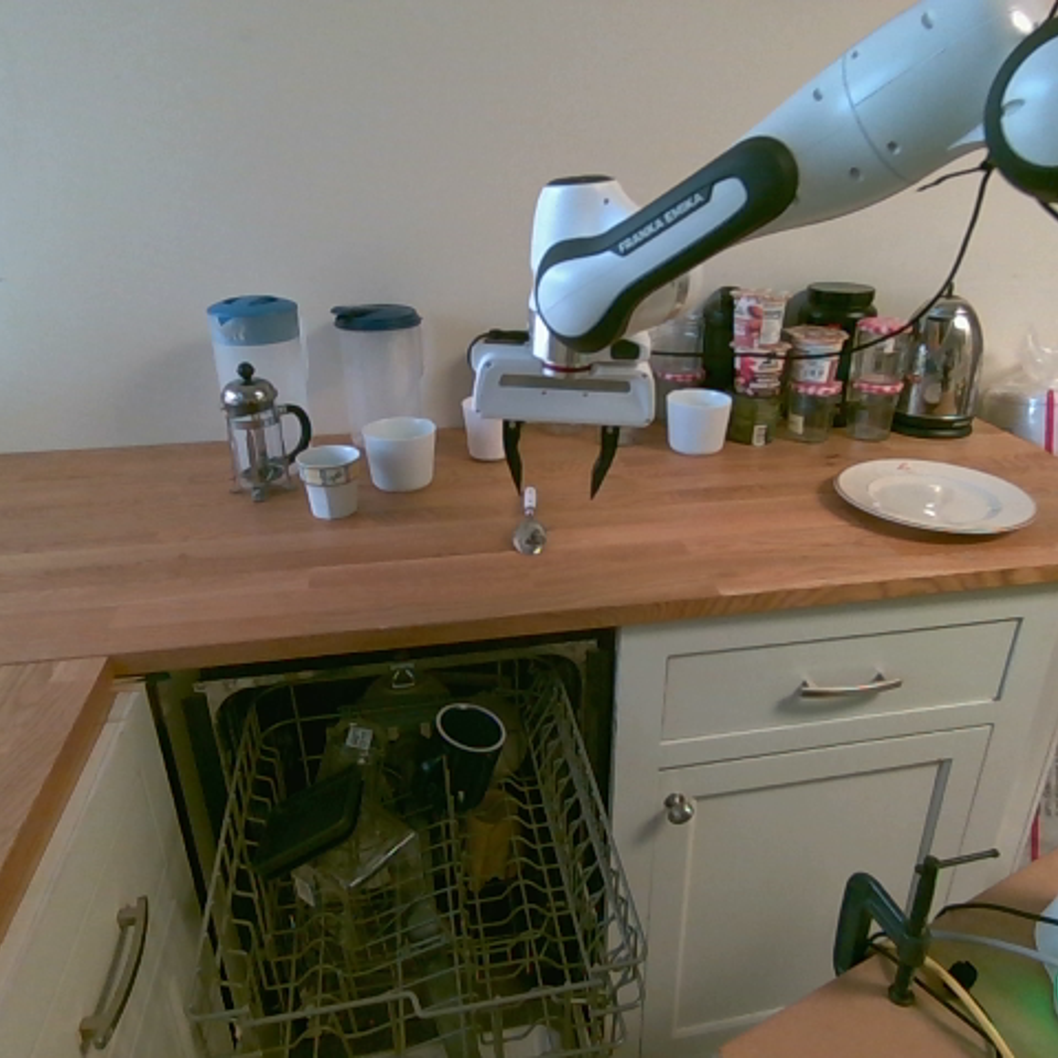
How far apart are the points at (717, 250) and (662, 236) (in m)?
0.045
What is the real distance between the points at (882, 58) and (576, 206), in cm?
31.0
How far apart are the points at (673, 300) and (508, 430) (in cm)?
25.3
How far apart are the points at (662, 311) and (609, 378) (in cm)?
13.9
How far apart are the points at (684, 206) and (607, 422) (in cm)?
32.3
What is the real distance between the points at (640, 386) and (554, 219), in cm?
20.0
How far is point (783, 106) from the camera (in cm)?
65.6
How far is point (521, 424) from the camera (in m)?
0.987
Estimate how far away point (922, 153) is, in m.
0.618
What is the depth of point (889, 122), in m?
0.606
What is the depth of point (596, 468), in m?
1.012
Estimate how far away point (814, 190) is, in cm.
65.3
